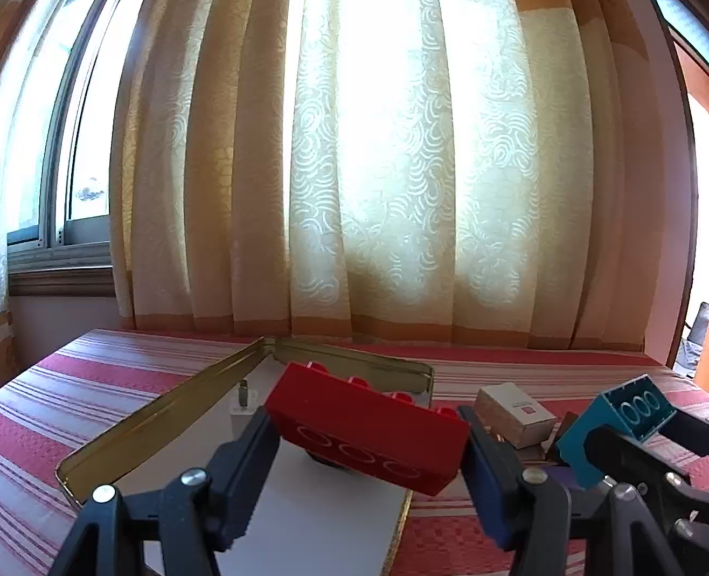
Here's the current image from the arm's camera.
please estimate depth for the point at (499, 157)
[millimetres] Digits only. 445
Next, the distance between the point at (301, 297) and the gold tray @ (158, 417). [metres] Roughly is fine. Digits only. 0.29
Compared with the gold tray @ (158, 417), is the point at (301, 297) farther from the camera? Yep
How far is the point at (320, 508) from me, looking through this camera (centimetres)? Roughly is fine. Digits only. 18
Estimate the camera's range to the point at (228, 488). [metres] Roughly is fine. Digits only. 0.07
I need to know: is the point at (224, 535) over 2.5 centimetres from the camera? Yep
